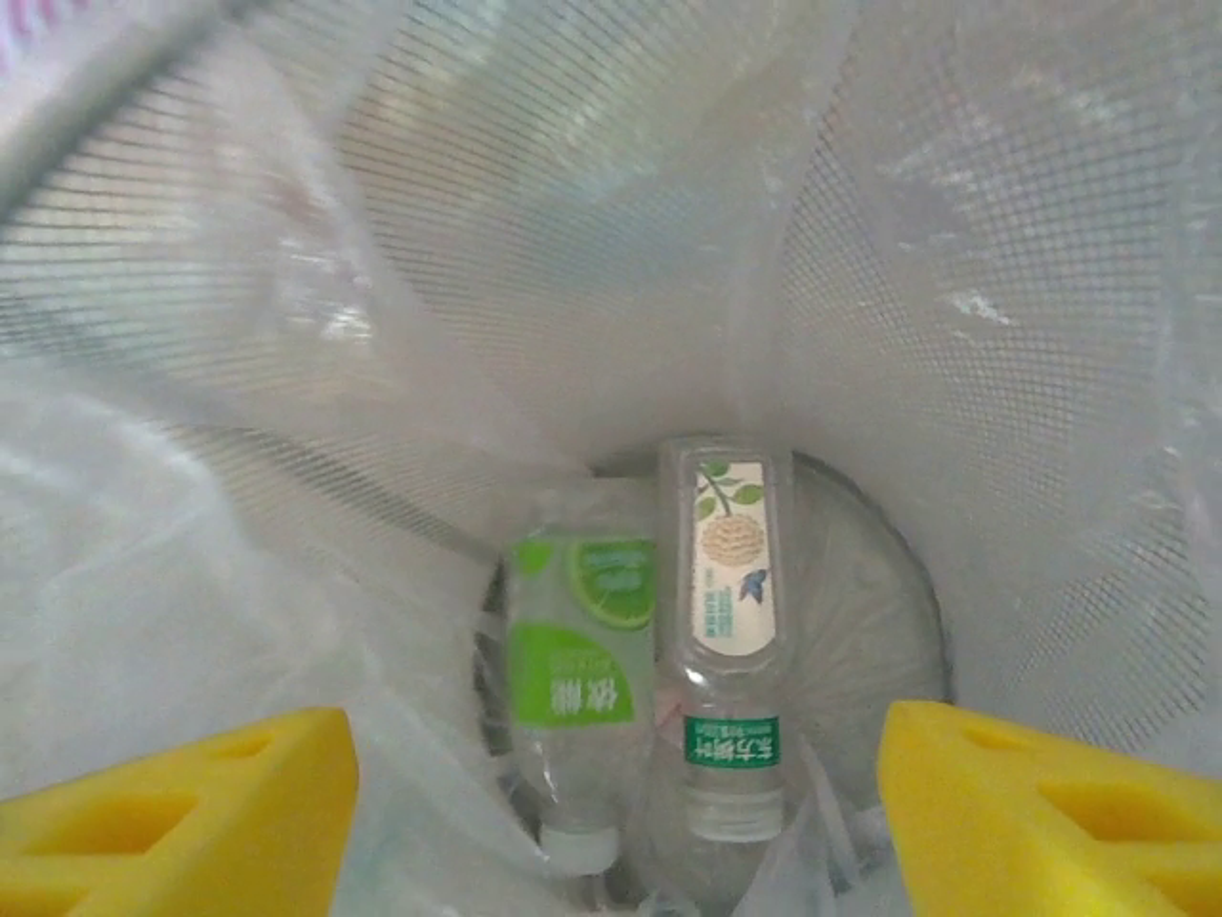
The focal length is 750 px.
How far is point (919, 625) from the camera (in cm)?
33.7
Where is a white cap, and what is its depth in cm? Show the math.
Pixel: (575, 851)
Endpoints: (543, 849), (618, 853)
Size in pixels = sqrt((618 - 543)**2 + (853 - 849)**2) = 75 px
Actual size ~ 3.1 cm
Distance = focal length * actual size / size in pixels = 750 * 3.1 / 75 = 31.0 cm
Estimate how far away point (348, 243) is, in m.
0.165
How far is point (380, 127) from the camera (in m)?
0.152
